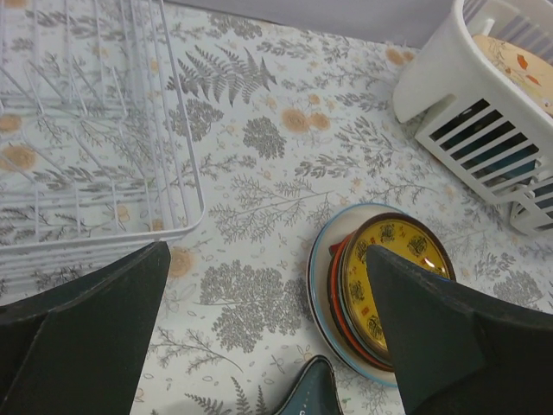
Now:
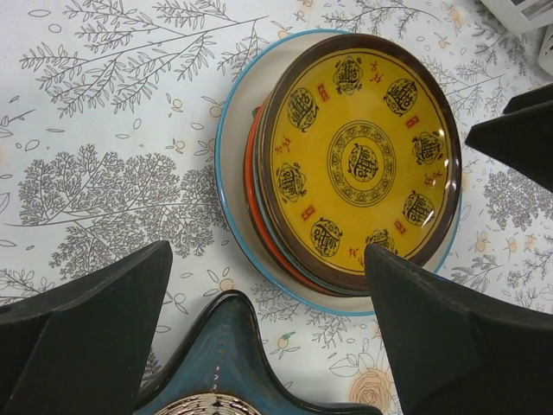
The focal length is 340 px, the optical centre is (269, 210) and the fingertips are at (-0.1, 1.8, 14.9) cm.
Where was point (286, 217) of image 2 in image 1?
[354, 312]
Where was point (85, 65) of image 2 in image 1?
[238, 215]
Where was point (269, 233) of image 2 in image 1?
[345, 320]
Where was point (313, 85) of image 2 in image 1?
[368, 237]
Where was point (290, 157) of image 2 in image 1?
[356, 277]
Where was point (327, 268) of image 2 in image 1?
[378, 346]
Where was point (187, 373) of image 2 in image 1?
[284, 413]
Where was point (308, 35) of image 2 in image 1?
[361, 206]
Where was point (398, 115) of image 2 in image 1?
[416, 256]
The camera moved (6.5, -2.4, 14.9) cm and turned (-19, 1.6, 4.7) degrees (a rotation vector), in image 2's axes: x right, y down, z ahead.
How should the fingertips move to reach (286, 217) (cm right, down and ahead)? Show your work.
Match in image 1: (354, 312)
Lens distortion: small
Without the rotation = (354, 312) rotated by (19, -1.6, -4.7) degrees = (344, 190)
Disparity in x = 344 − 286 = 58 px
Pixels from centre = 344 − 269 = 75 px
Depth = (focal length × move right − pixels from centre × move ahead) / disparity = (340 × 6.5 − 75 × 14.9) / 58 = (2210 − 1117.5) / 58 = 1092.5 / 58 = 18.8 cm
Right of the camera = (x − centre x) × depth / focal length = (286 − 269) × 18.8 / 340 = 0.9 cm
Down from the camera = (y − centre y) × depth / focal length = (217 − 210) × 18.8 / 340 = 0.4 cm
From the fingertips = (right, down, depth) − fingertips = (0.9, 0.4, 18.8) − (-0.1, 1.8, 14.9) = (1.0, -1.4, 3.9) cm
Would the fingertips close on that exact spot? no
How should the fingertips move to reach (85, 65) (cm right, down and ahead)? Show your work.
Match in image 1: (238, 215)
Lens distortion: small
Without the rotation = (238, 215) rotated by (19, -1.6, -4.7) degrees = (222, 102)
Disparity in x = 222 − 85 = 137 px
Pixels from centre = 222 − 269 = -47 px
Depth = (focal length × move right − pixels from centre × move ahead) / disparity = (340 × 6.5 − (-47) × 14.9) / 137 = (2210 − (-700.3)) / 137 = 2910.3 / 137 = 21.2 cm
Right of the camera ≈ -11.6 cm
Down from the camera ≈ -9.2 cm
From the fingertips = (right, down, depth) − fingertips = (-11.6, -9.2, 21.2) − (-0.1, 1.8, 14.9) = (-11.5, -11.0, 6.3) cm
Would the fingertips close on that exact spot? no
